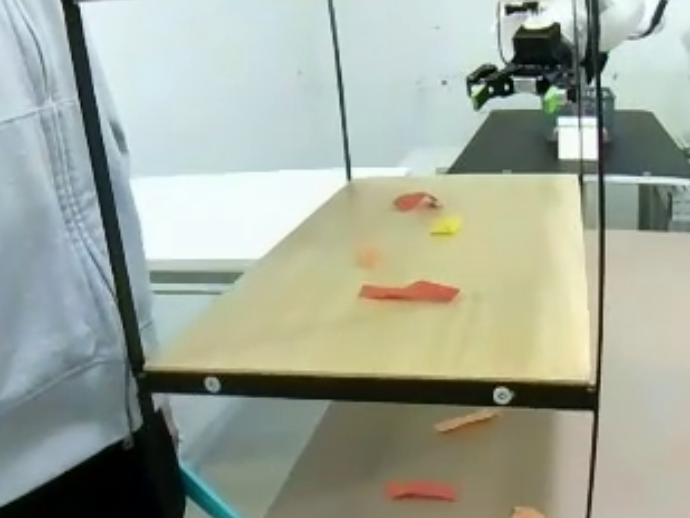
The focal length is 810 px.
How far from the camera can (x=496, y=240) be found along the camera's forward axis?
0.502 m

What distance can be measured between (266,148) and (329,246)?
279.4 centimetres

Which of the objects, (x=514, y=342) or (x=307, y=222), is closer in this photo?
(x=514, y=342)

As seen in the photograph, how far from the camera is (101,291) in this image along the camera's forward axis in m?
0.593

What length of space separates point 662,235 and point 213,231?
659mm

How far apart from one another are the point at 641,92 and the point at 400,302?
128.56 inches

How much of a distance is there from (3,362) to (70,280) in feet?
0.261

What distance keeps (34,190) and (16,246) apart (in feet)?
0.135

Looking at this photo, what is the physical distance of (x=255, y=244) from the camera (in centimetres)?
114.6

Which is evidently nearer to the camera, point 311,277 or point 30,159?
point 311,277

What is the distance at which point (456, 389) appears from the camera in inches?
12.72

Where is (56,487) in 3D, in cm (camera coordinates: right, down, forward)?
(-22.7, 17.8, 59.2)

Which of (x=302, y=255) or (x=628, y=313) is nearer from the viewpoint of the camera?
(x=302, y=255)

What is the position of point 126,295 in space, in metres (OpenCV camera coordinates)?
(-0.096, 0.015, 0.349)

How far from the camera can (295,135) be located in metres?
3.412

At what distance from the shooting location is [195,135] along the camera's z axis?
114.41 inches

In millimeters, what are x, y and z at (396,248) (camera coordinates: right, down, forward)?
(32, -7, 496)

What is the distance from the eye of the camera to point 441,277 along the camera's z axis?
17.32 inches

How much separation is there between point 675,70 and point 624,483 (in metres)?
3.156

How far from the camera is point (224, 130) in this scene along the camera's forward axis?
9.934 feet

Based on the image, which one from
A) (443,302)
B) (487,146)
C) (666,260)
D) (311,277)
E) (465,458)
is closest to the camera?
(443,302)

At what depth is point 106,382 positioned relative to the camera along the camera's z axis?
0.600 metres

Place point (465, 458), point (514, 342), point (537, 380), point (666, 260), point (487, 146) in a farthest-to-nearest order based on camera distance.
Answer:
point (487, 146) > point (666, 260) > point (465, 458) > point (514, 342) > point (537, 380)
